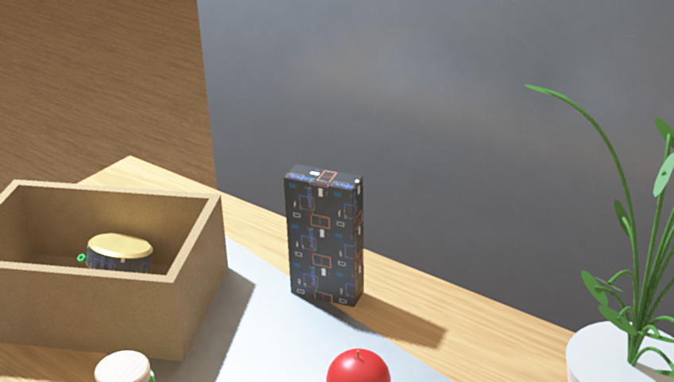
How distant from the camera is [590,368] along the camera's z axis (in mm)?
910

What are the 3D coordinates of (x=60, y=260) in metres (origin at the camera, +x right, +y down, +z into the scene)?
(-0.397, 0.100, 1.291)

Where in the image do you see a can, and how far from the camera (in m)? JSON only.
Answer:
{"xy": [119, 254], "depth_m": 1.172}

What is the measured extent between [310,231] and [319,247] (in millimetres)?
25

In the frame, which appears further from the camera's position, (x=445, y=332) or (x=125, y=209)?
(x=125, y=209)

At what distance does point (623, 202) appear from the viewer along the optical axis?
4.112ft

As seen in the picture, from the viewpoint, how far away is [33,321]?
1115 mm

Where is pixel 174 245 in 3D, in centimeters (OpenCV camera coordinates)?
(-22.7, 7.6, 125.5)

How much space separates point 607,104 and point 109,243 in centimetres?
69.1

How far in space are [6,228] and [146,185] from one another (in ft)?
0.957

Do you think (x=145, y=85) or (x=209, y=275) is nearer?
(x=209, y=275)

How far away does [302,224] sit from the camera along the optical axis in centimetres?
115.1

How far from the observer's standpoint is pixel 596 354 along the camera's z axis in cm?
92.7

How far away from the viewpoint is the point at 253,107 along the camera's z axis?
1.633 m

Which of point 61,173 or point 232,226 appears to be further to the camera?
point 61,173

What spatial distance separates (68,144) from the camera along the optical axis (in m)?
3.485

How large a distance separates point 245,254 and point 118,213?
18.9 centimetres

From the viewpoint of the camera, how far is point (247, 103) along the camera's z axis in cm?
163.8
